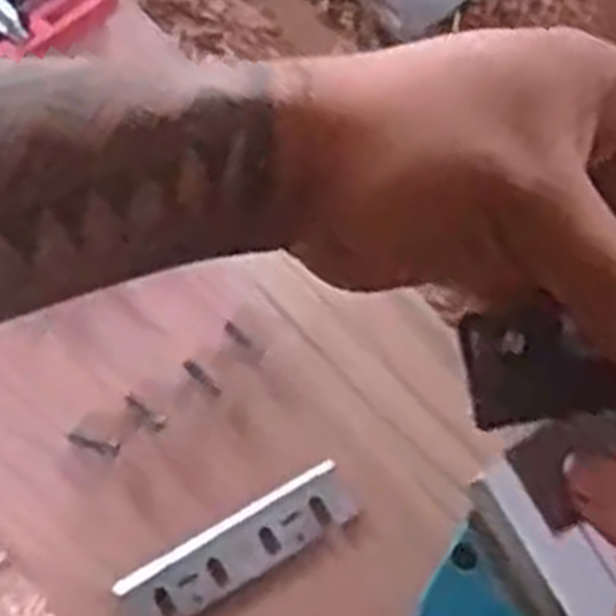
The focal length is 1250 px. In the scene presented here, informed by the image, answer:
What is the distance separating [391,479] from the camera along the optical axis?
1.940ft

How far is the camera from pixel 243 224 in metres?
0.347

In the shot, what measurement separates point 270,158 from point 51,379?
33.6 centimetres

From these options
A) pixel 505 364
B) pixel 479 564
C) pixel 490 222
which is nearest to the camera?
pixel 490 222

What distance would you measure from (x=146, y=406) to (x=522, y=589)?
0.752 feet

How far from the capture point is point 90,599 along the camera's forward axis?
1.898 feet

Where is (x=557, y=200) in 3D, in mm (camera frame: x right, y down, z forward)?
(65, -28, 322)

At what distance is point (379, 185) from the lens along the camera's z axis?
327 millimetres

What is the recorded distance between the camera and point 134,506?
0.590 metres

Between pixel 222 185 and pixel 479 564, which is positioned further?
pixel 479 564

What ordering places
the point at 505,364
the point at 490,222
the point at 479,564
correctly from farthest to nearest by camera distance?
the point at 479,564
the point at 505,364
the point at 490,222

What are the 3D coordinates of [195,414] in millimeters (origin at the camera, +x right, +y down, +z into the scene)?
(-52, 49, 596)

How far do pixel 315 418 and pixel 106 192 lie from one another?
11.21 inches

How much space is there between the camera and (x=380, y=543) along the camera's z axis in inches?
22.84

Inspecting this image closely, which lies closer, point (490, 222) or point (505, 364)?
point (490, 222)

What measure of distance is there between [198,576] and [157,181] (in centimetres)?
28.6

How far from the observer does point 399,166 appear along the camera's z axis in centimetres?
32.4

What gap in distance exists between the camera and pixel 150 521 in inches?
23.12

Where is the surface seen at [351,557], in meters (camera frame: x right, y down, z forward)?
(0.020, 0.113, 0.577)

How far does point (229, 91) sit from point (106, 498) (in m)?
0.310

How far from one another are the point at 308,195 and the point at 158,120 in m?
0.044

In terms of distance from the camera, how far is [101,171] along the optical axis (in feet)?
1.079
